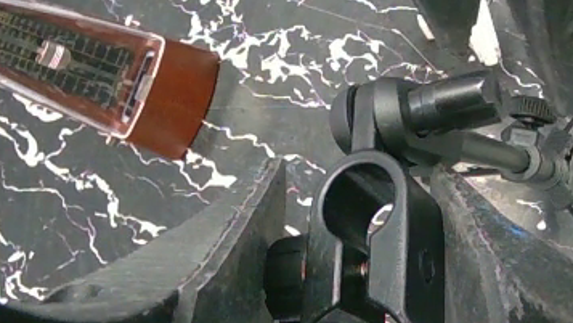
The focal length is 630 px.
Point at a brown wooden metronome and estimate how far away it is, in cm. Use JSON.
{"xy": [140, 87], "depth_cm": 44.9}
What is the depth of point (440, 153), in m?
0.150
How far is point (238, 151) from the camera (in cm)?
49.3
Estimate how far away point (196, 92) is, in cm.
49.2
